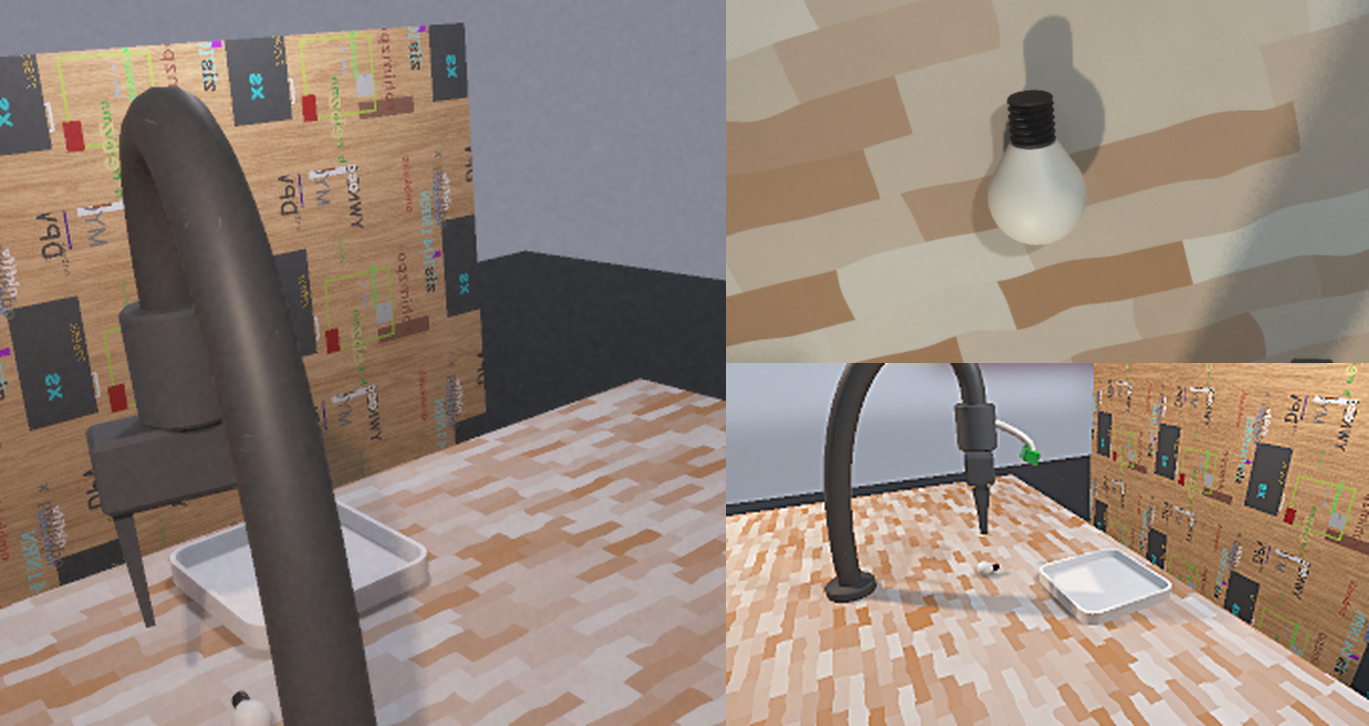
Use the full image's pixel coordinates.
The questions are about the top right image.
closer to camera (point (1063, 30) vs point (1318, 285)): point (1063, 30)
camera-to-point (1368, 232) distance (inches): 10.2
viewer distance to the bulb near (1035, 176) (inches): 8.7
